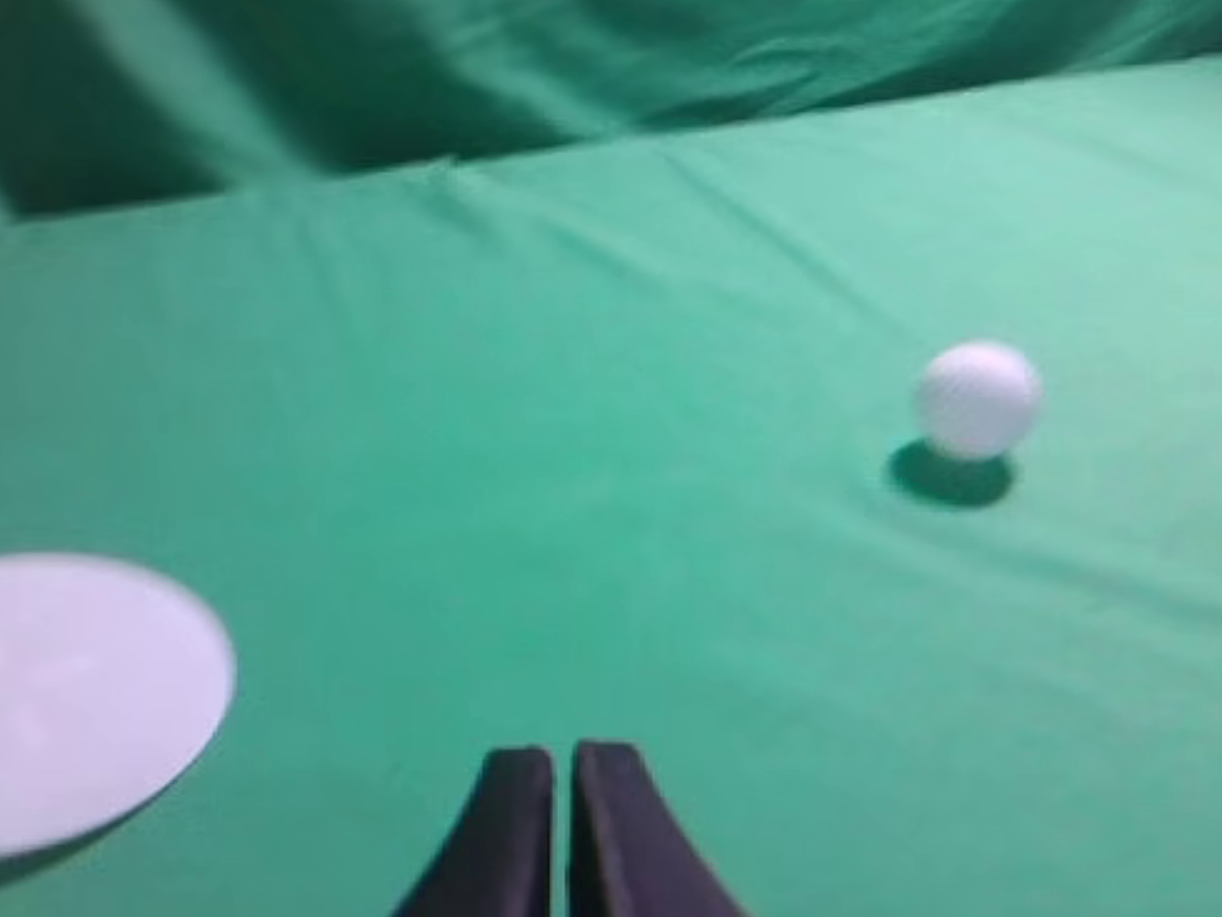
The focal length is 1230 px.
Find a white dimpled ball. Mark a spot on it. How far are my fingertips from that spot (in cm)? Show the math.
Where the fingertips would meet: pixel (569, 839), depth ≈ 12.0 cm
White dimpled ball: pixel (980, 393), depth ≈ 40.1 cm
Forward = object depth − fingertip depth = 40.1 − 12.0 = 28.1 cm
Right of the fingertips ≈ 13.9 cm
Down from the fingertips ≈ -7.1 cm
Total distance = √(forward² + right² + down²) = √(28.1² + 13.9² + (-7.1)²) = 32.1 cm
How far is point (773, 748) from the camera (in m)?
0.318
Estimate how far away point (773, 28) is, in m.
0.757
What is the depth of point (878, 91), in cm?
79.5
